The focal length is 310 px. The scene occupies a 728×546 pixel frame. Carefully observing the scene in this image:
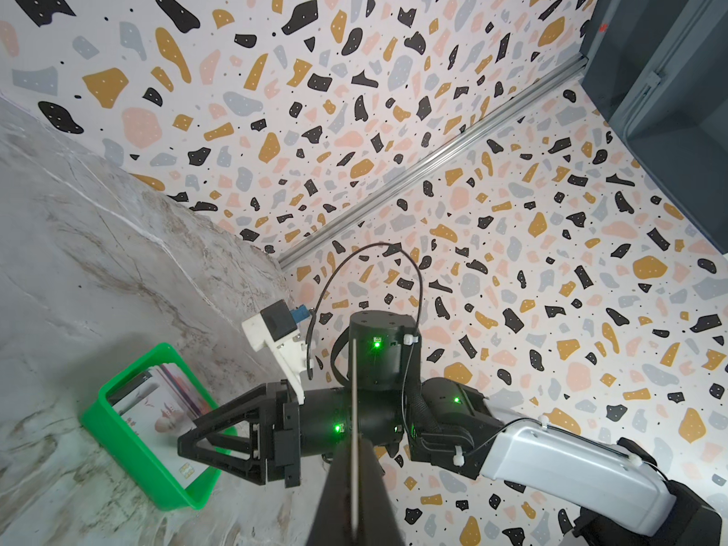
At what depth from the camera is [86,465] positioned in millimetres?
232

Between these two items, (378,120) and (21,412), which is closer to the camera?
(21,412)

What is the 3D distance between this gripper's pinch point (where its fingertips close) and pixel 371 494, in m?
0.024

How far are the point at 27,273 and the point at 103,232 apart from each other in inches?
4.34

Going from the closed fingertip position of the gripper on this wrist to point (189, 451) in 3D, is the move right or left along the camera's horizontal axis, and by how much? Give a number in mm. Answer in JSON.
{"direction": "left", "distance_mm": 147}

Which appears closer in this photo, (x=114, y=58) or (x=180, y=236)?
(x=114, y=58)

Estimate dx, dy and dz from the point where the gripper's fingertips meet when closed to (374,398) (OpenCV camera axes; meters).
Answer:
(0.014, 0.059, 0.199)

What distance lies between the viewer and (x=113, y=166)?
0.440 metres

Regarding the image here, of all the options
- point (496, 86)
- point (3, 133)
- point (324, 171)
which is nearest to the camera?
point (3, 133)

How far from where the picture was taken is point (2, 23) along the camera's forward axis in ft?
1.035

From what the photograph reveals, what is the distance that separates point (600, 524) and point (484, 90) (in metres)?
0.795

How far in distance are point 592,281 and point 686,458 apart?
14.58 inches

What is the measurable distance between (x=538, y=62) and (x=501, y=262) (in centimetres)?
45.5

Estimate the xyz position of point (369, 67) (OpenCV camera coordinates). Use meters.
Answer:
(0.008, -0.343, 0.566)

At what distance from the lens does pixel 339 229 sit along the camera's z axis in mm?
907

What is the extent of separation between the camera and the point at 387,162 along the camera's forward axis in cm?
80.7

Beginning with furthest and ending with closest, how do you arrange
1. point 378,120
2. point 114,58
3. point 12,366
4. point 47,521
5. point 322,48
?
point 378,120, point 322,48, point 114,58, point 12,366, point 47,521

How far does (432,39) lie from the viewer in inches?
23.06

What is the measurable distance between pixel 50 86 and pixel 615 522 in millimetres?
768

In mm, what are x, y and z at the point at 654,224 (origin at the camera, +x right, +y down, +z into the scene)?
(685, -106, 756)

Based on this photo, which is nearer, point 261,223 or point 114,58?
point 114,58

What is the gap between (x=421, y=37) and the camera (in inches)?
22.46

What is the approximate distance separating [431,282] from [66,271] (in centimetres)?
72.3

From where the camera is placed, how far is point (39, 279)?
272 millimetres

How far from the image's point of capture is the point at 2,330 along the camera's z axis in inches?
8.98

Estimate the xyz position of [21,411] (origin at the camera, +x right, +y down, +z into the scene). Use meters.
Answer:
(-0.255, 0.096, 0.213)

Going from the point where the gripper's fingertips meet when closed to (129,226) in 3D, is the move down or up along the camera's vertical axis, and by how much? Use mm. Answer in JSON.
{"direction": "up", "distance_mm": 114}
